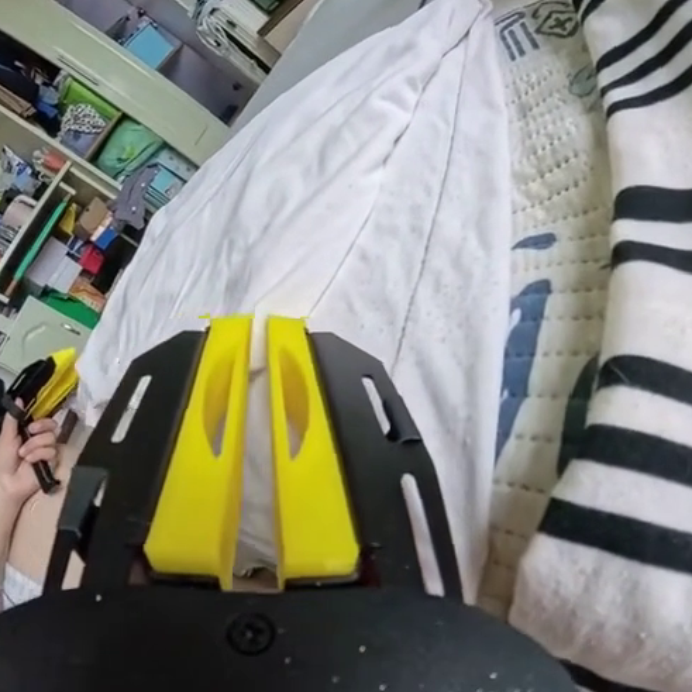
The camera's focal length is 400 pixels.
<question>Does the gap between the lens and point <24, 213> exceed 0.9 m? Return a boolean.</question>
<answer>True</answer>
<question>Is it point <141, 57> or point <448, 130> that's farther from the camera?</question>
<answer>Point <141, 57></answer>
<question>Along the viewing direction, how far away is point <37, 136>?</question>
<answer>1.7 m</answer>
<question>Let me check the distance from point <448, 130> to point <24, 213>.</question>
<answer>2.5 m</answer>
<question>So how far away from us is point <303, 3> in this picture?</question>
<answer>1.5 m</answer>
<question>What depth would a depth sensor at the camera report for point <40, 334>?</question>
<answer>1.8 m</answer>
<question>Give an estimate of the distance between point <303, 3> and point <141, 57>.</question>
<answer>1.5 m</answer>
